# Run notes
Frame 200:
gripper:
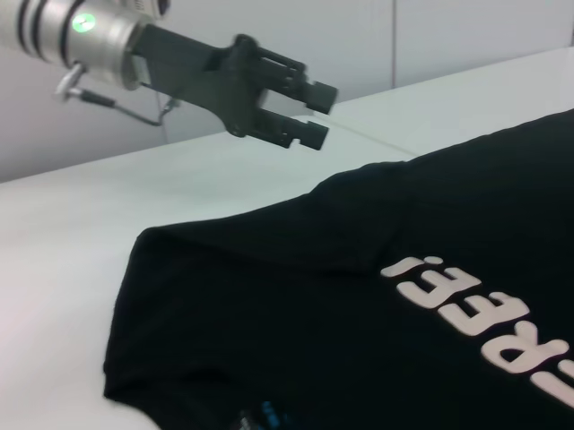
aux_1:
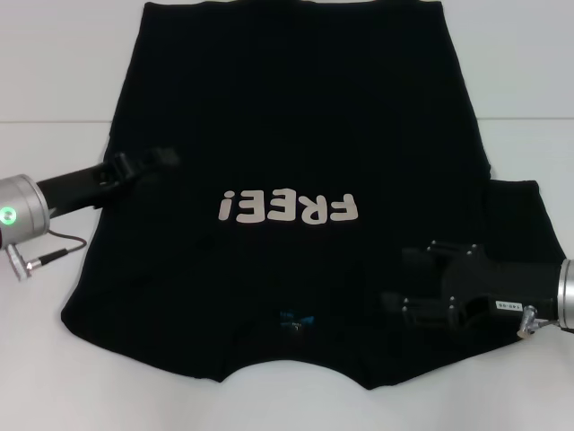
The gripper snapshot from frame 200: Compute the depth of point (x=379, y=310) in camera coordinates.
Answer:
37.3 cm
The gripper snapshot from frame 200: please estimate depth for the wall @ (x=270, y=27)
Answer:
83.3 cm
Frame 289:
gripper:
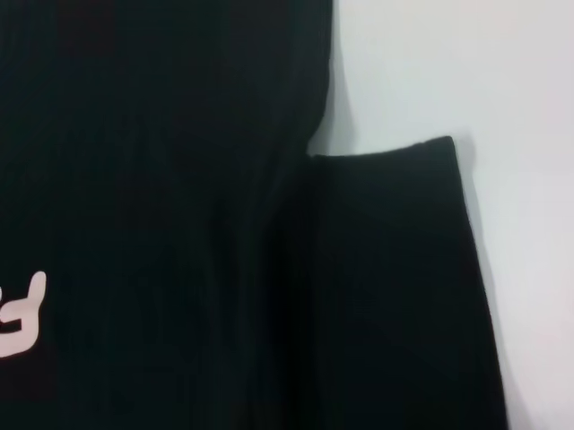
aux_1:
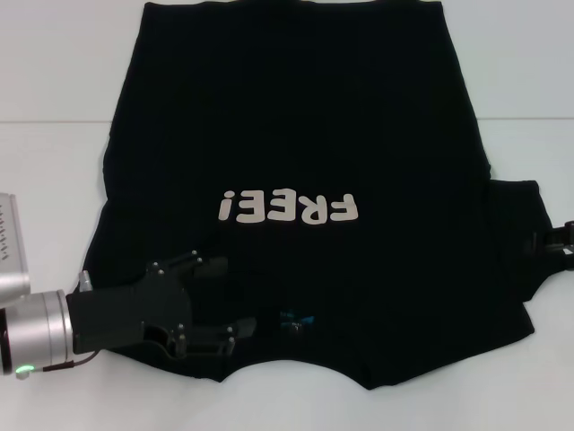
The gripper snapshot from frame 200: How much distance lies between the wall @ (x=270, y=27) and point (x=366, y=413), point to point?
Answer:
67.4 cm
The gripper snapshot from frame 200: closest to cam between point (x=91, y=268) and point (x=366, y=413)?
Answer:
point (x=366, y=413)
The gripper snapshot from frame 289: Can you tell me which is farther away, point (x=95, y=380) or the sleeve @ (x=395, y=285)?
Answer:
point (x=95, y=380)
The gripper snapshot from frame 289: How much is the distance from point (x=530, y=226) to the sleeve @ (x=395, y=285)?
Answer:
5.6 cm
